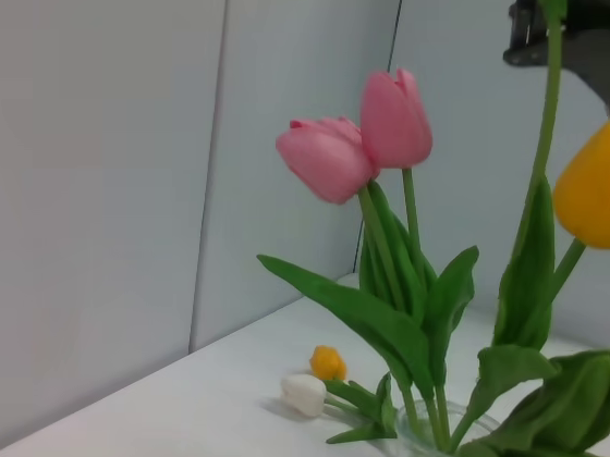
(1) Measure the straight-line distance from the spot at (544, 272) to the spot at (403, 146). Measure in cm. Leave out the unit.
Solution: 8.8
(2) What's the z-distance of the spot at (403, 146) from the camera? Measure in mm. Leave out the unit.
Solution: 319
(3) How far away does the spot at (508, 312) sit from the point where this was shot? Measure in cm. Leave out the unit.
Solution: 29.1
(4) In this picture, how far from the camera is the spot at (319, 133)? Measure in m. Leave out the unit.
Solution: 0.315
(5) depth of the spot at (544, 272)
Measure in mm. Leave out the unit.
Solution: 279
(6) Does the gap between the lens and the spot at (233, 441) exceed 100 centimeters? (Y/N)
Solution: N.
